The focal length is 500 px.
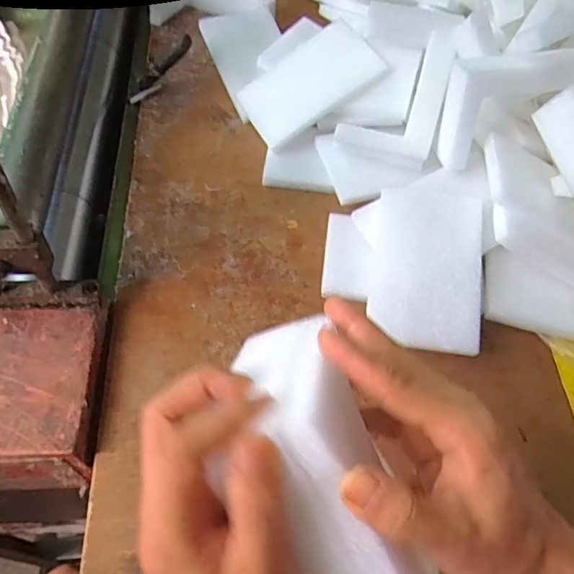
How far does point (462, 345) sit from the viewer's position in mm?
477

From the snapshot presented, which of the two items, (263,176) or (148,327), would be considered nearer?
(148,327)

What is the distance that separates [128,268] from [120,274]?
11 mm

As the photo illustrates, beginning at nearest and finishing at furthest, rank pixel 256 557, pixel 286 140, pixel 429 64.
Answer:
pixel 256 557 → pixel 429 64 → pixel 286 140

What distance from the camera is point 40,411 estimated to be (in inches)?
16.85

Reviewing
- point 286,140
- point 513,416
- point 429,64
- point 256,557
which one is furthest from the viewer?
point 286,140

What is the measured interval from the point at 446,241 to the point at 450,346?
0.114 metres

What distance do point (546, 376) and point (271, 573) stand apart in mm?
390

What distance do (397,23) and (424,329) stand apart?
0.394 m

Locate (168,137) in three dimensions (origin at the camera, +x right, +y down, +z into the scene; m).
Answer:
(-0.157, -0.199, 0.661)

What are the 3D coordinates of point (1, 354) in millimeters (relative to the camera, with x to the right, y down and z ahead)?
(-259, 61, 452)

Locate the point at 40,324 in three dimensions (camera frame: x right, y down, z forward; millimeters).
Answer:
(-233, 35, 471)

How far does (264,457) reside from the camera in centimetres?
20.7

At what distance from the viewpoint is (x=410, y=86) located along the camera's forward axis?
0.602 m

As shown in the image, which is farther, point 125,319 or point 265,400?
point 125,319

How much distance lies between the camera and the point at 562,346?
19.71 inches

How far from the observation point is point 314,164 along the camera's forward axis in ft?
2.054

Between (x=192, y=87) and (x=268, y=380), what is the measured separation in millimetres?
586

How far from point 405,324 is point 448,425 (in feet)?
0.846

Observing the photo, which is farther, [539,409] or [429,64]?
[429,64]

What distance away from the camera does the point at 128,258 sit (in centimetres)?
55.0

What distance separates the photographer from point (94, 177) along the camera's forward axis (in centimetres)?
62.3

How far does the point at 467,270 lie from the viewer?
1.656 ft
